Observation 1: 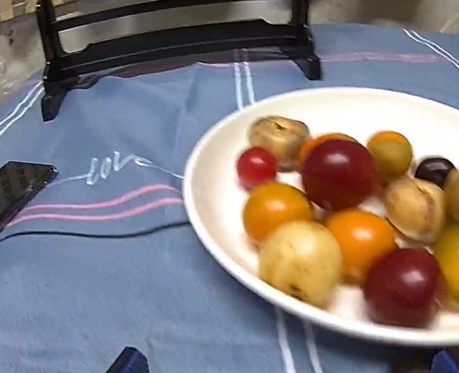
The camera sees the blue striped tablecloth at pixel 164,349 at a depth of 170 mm.
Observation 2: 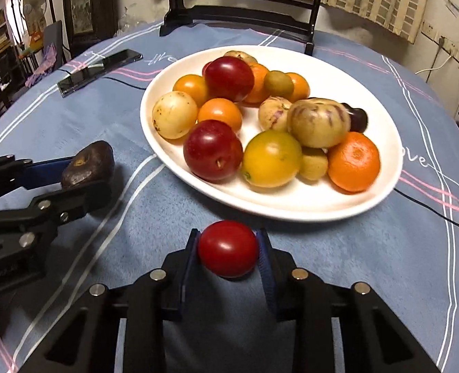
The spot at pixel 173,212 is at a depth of 143 mm.
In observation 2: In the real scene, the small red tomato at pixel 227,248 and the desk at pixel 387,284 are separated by 122 mm, point to point.
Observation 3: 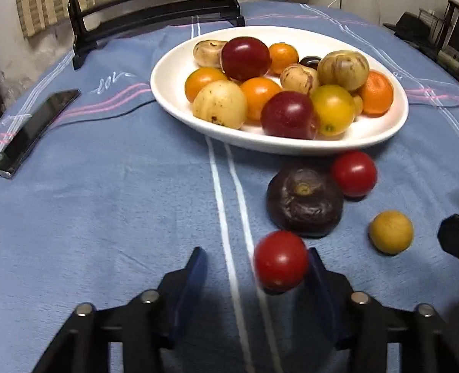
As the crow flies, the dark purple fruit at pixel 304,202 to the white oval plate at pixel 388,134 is 85 mm.
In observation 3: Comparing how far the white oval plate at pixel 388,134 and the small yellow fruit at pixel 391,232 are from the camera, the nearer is the small yellow fruit.
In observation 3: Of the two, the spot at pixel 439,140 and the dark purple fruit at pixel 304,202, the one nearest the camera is the dark purple fruit at pixel 304,202.
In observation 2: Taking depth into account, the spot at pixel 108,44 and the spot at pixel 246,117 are 407 mm apart.
